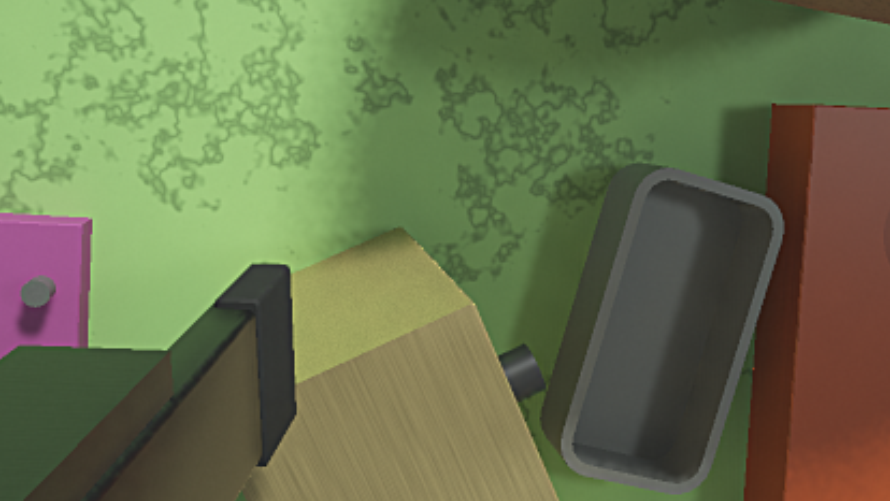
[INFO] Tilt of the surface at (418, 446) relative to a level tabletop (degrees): 0°
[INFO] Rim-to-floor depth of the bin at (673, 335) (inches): 0.8 in
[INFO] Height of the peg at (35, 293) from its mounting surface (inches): 0.3 in
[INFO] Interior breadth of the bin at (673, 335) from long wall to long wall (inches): 1.6 in
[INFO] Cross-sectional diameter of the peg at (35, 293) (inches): 0.3 in
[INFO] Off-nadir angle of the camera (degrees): 12°
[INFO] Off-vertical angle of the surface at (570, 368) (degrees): 1°
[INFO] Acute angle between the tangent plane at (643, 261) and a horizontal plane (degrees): 0°
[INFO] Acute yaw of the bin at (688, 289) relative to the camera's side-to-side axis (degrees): 74°
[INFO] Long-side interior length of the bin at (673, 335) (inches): 3.4 in
